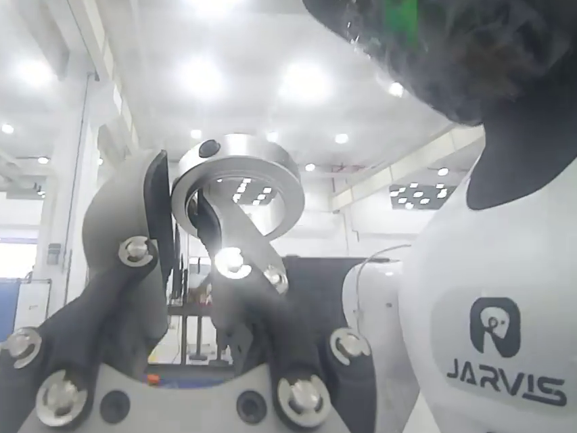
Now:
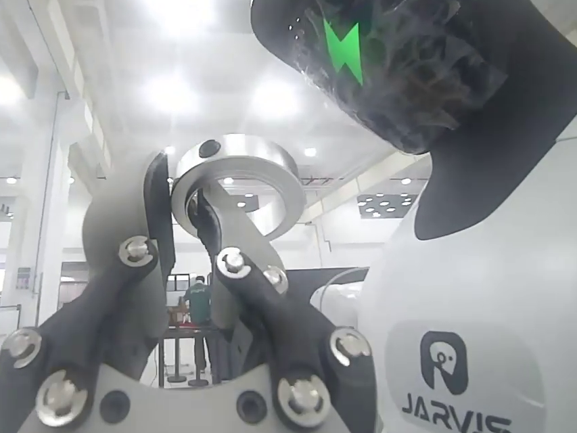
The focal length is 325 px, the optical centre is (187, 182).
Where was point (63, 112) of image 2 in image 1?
[93, 94]
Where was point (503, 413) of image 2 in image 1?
[556, 373]
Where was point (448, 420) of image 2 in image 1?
[497, 383]
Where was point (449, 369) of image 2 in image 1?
[501, 333]
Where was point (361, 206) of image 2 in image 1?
[393, 195]
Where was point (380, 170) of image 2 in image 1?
[416, 158]
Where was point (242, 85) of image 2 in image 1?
[273, 68]
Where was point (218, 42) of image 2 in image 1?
[249, 23]
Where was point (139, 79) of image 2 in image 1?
[168, 61]
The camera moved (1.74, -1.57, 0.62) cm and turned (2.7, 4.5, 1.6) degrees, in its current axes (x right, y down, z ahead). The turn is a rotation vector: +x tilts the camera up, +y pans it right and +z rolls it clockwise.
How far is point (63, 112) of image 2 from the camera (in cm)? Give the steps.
Match in image 1: (93, 94)
Lens distortion: small
With the camera's turn undone = (93, 94) rotated by (-2.7, -4.5, -1.6) degrees = (64, 111)
Shift in x = 64 - 63 = 1 px, too small to triangulate
Depth ≈ 569.7 cm
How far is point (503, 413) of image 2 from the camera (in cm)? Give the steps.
Match in image 1: (556, 373)
Lens distortion: too large to triangulate
Depth ≈ 13.2 cm
